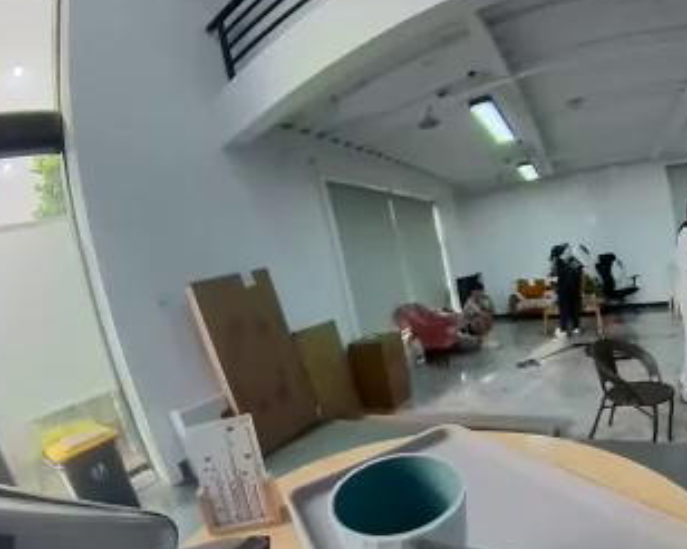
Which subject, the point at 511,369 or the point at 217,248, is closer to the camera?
the point at 217,248

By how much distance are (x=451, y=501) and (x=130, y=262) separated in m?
2.300

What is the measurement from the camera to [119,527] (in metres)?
0.081

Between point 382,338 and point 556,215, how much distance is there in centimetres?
362.2

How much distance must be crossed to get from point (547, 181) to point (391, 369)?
397.6cm

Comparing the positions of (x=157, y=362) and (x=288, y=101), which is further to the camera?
(x=288, y=101)

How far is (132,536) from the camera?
3.28 inches

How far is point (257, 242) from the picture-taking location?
9.063 feet

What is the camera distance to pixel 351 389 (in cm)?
319.7

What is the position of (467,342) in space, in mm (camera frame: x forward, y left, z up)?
(4224, -1625, -830)

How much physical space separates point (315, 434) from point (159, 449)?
1.166 metres

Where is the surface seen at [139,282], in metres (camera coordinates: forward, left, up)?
(1.983, 1.290, 0.008)

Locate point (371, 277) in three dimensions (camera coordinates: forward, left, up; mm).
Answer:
(4101, -333, -33)

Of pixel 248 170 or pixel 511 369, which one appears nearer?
pixel 248 170

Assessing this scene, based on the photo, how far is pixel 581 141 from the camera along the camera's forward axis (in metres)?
4.252

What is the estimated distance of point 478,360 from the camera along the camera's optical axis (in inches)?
150.81

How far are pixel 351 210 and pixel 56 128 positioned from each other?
2947 millimetres

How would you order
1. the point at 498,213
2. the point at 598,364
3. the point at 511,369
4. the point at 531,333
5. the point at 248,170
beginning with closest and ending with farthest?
the point at 598,364
the point at 248,170
the point at 511,369
the point at 531,333
the point at 498,213

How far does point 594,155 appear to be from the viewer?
14.938ft

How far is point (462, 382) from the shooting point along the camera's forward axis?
3252mm

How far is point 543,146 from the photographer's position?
4281 mm

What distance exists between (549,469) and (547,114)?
14.494 ft

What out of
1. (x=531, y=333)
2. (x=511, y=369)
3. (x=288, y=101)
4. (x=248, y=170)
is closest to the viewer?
(x=288, y=101)
